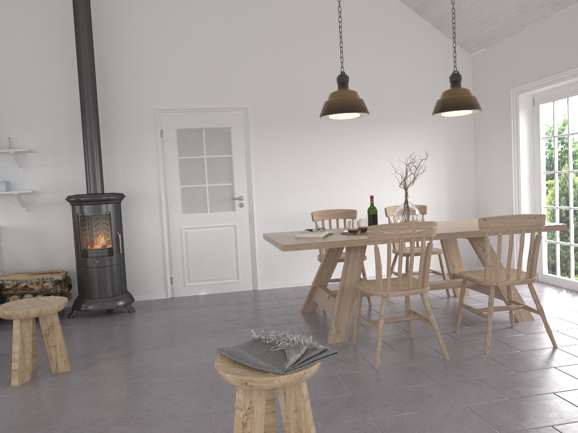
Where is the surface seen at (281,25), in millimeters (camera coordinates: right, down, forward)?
(-79, -2151, 5618)

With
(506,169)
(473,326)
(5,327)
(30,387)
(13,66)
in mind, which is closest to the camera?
(30,387)

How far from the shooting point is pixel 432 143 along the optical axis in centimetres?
603

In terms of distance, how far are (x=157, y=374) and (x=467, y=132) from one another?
15.3 ft

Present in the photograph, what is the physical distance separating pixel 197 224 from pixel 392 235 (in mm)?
2958

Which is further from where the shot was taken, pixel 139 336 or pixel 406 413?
pixel 139 336

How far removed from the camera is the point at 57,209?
527 centimetres

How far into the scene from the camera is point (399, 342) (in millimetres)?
3596

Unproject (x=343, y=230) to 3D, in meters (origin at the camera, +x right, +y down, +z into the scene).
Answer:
(0.48, 0.12, 4.43)

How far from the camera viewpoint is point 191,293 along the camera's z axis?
558cm

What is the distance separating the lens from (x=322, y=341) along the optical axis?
371 cm

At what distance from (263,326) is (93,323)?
162cm

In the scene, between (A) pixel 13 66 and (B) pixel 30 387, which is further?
(A) pixel 13 66

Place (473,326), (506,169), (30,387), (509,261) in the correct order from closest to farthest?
1. (30,387)
2. (509,261)
3. (473,326)
4. (506,169)

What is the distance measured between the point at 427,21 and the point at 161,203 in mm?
3754

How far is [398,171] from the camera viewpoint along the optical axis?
235 inches

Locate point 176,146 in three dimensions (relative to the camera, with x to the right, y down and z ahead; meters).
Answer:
(-1.23, -0.77, 5.48)

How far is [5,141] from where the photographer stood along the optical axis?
514 centimetres

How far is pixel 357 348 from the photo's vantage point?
3.51m

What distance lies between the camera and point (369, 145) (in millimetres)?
5882

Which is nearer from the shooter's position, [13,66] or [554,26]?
[554,26]

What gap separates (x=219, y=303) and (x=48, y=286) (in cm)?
163

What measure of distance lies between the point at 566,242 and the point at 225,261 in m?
3.55
